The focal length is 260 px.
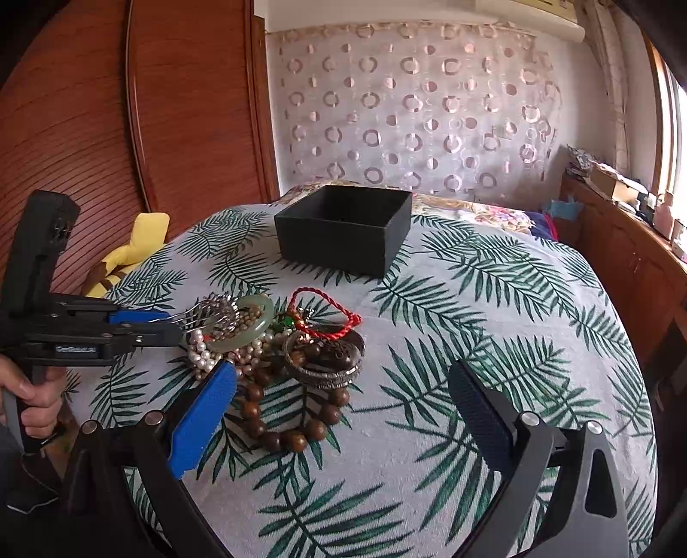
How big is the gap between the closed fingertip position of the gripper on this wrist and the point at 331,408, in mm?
41

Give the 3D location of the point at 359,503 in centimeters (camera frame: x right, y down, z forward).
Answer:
(0.9, 11.5, 10.8)

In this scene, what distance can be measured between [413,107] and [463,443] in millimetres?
2126

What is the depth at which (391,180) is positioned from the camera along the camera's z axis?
201.4 cm

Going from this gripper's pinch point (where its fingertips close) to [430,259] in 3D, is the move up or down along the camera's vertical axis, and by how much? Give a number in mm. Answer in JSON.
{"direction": "up", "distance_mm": 72}

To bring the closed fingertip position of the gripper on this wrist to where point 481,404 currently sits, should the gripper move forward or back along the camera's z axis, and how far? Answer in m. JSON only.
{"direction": "back", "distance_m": 0.052}

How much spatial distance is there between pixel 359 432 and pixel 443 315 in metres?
0.124

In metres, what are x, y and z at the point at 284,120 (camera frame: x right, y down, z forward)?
(-0.514, -1.495, 1.950)

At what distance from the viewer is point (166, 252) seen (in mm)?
369

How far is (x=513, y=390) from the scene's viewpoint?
150 mm

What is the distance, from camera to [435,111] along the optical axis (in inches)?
61.17

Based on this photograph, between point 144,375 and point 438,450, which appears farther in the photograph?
point 144,375

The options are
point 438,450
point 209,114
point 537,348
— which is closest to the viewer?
point 438,450

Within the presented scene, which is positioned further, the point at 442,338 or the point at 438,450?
the point at 442,338

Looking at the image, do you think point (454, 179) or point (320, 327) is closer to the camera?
point (320, 327)

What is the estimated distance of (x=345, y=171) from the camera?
2094 millimetres

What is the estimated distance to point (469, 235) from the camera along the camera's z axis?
336 mm

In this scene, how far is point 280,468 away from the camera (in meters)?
0.126

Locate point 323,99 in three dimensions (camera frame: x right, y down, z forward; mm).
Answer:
(-157, -1559, 1754)

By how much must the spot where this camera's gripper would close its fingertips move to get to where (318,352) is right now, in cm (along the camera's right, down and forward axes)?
(-1.8, 0.8, 5.5)

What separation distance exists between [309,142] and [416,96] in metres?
0.988

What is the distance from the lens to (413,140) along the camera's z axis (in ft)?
5.772

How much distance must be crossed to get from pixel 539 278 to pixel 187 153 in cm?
116.5

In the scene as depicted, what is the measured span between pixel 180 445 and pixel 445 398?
0.510 ft

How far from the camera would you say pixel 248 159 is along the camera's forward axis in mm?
1195

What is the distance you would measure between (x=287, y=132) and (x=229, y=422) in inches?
95.17

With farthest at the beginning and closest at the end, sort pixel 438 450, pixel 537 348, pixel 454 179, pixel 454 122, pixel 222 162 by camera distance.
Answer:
pixel 454 179, pixel 454 122, pixel 222 162, pixel 537 348, pixel 438 450
